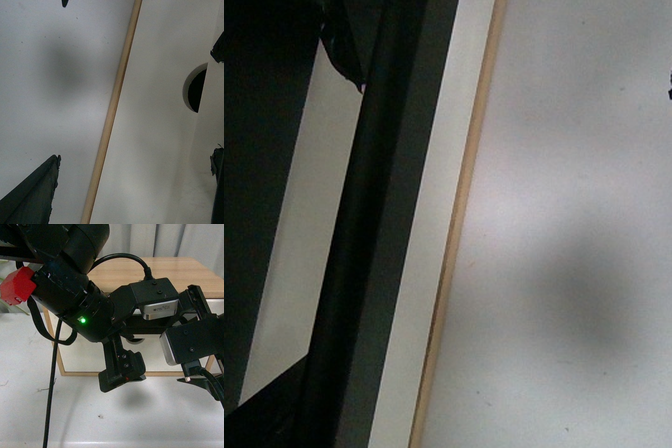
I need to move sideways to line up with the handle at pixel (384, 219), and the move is 2.7 cm left.
